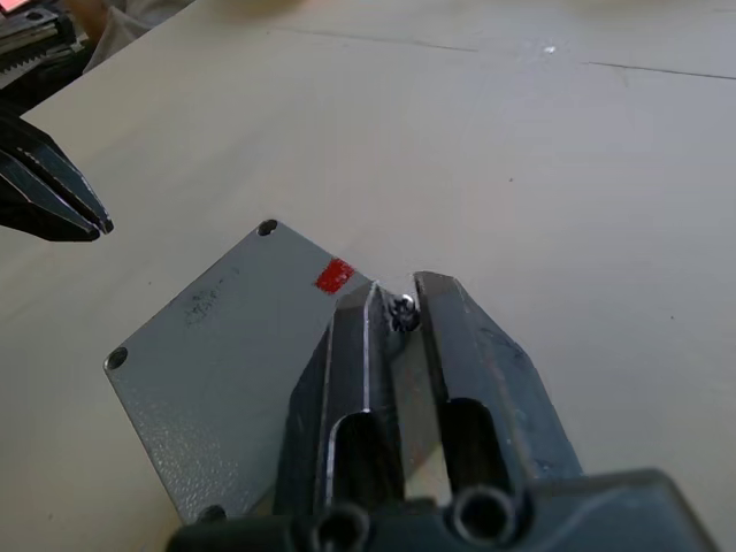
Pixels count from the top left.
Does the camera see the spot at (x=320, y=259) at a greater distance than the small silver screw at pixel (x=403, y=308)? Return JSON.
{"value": true}

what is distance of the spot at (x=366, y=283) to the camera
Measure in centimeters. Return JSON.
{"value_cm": 11.9}

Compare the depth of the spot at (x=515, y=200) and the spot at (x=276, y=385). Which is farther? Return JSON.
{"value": "spot at (x=515, y=200)"}

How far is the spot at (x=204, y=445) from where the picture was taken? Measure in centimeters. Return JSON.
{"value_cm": 10.7}

